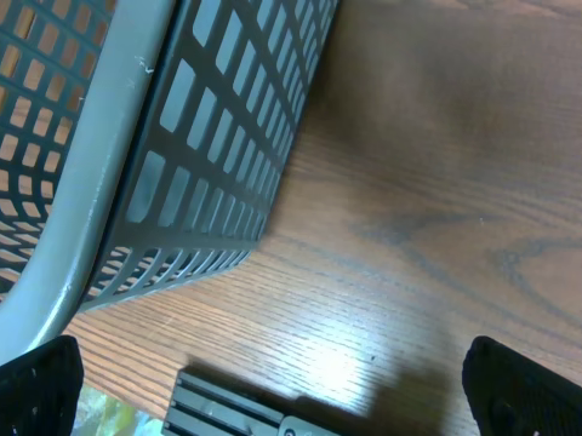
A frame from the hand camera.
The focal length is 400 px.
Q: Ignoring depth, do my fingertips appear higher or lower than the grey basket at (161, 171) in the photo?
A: lower
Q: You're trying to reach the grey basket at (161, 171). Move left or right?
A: left
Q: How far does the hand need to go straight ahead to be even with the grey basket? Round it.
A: 0.06 m
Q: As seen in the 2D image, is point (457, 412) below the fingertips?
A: yes
